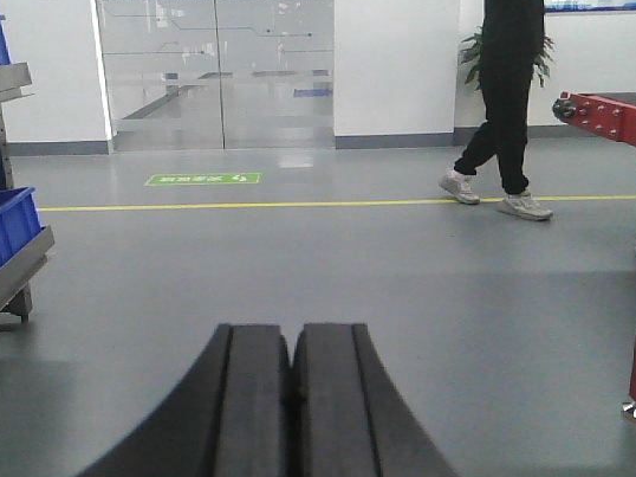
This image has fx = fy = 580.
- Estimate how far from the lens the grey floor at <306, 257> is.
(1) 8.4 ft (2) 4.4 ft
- 1
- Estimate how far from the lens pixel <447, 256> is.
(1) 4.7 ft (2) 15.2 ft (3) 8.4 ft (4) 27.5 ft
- 3
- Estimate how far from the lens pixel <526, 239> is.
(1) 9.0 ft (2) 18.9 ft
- 1
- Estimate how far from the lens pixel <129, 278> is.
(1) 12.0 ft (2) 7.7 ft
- 2
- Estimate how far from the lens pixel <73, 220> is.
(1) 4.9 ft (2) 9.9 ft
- 2
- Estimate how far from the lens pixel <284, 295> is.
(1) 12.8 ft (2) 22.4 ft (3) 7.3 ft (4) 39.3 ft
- 3
